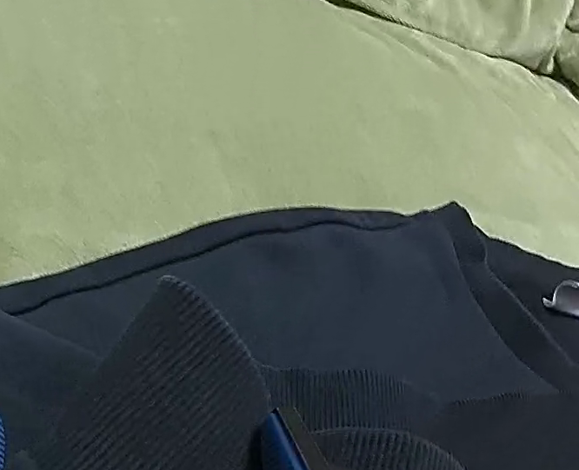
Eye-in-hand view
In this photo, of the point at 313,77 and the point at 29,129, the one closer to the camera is the point at 29,129.
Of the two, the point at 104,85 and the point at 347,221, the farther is the point at 104,85.
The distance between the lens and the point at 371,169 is 278 mm.
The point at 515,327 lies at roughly 218 mm from the camera.
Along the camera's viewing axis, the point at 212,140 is 249 mm out.
